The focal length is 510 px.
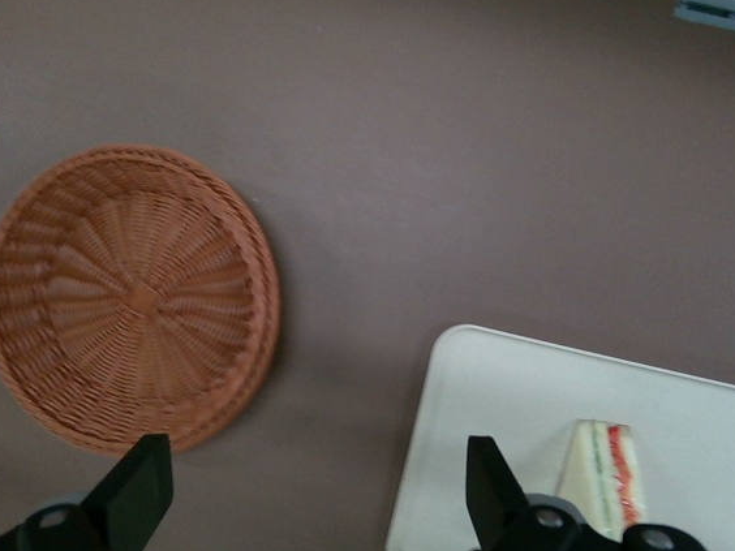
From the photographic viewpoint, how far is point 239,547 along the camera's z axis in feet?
1.70

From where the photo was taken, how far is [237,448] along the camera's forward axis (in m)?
0.52

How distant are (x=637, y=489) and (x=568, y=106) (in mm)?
362

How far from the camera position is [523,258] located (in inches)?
19.65

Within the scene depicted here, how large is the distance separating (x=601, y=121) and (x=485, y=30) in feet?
0.47

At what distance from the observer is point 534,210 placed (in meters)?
0.50

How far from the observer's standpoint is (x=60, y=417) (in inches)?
19.06

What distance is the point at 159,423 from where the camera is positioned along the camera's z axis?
490 mm

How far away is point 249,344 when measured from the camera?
48.3 centimetres

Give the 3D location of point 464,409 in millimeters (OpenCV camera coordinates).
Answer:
(96, 133, 502)

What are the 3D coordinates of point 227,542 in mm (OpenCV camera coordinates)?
(-146, 278, 519)

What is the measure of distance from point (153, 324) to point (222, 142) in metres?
0.20

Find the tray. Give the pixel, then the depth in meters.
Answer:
(669, 416), 0.491 meters

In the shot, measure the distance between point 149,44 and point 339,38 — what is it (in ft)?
0.65

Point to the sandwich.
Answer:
(611, 476)

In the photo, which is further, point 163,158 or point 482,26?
point 482,26

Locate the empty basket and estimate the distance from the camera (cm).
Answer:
(134, 293), 51.1 cm

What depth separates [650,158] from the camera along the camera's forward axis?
491 mm

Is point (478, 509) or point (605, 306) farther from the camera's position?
point (605, 306)
